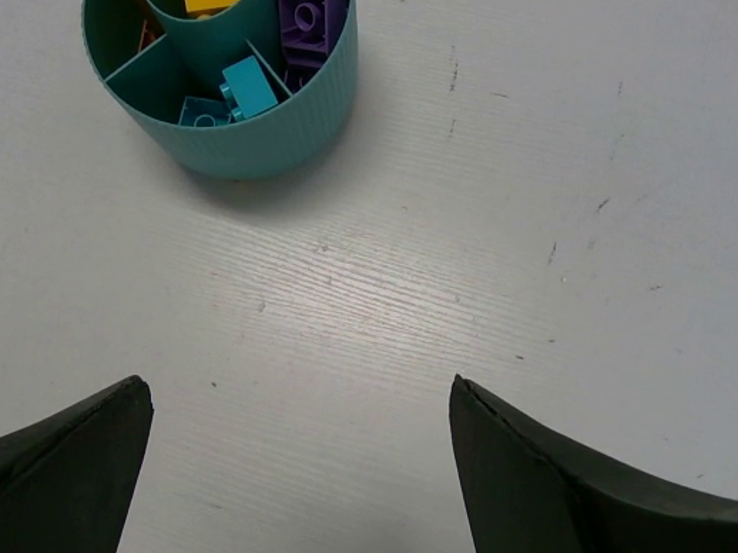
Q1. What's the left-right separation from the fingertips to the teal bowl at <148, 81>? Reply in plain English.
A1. The side offset from the fingertips to the teal bowl at <148, 81> works out to 9.3 cm left.

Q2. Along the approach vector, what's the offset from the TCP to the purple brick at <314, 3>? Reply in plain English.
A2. Moving straight along its axis, the tool tip reaches the level of the purple brick at <314, 3> after 23.6 cm.

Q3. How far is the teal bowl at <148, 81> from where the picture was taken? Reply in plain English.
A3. Along the camera's viewing axis, the teal bowl at <148, 81> is 31.4 cm out.

